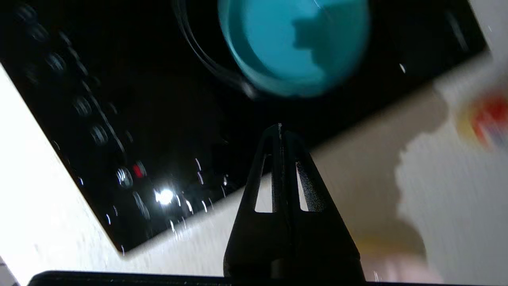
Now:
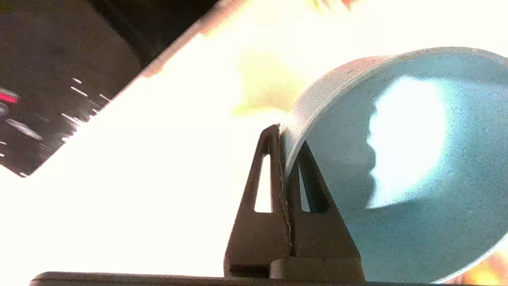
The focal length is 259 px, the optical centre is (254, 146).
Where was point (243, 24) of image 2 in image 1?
[389, 138]
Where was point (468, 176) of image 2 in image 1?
out of view
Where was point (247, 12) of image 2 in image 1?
[396, 126]
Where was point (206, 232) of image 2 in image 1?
out of view
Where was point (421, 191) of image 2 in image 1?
out of view
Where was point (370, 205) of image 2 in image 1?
out of view
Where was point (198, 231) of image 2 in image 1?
out of view
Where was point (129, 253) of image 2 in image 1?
out of view
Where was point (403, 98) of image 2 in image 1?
out of view
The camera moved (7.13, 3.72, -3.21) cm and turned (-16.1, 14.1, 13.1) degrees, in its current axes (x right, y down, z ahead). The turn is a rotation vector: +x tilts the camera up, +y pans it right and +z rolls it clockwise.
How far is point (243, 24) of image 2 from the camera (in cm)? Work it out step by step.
Match in image 1: (389, 138)
Lens distortion: small
With the camera's turn undone = (389, 138) rotated by (16.1, -14.1, -13.1) degrees = (308, 44)
Shift in x = 308 - 243 = 65 px
Pixels from centre = 308 - 254 = 54 px
Depth = (focal length * move right - pixels from centre * move ahead) / shift = (259 * 7.13 - 54 * (-3.21)) / 65 = (1846.67 - (-173.34)) / 65 = 2020.01 / 65 = 31.1 cm
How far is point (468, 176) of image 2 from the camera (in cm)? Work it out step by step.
Match in image 1: out of view, so can't triangulate
Estimated depth ~ 13.6 cm
